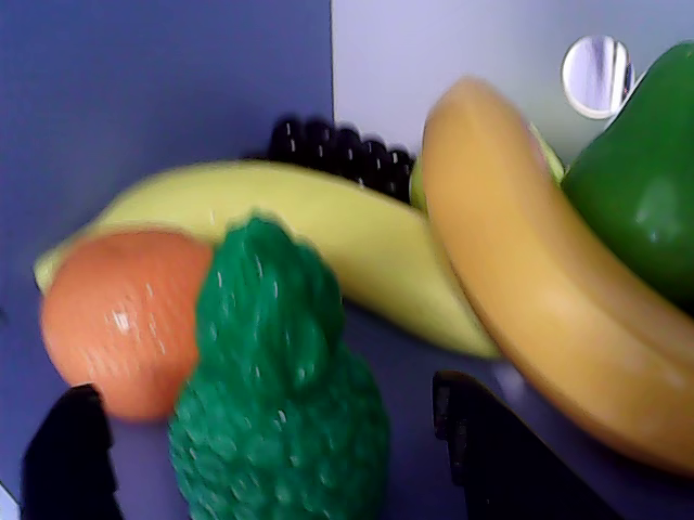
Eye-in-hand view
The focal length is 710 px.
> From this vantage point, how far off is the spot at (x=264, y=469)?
Approx. 138 mm.
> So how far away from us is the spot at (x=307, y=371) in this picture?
Approx. 133 mm.
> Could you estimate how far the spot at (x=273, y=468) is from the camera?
Approx. 138 mm.
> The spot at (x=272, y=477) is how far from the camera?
Approx. 138 mm.
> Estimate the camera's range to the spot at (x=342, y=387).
Approx. 145 mm.
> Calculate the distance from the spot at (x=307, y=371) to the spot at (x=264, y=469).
Approx. 23 mm.
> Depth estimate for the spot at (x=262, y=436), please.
Approx. 137 mm.
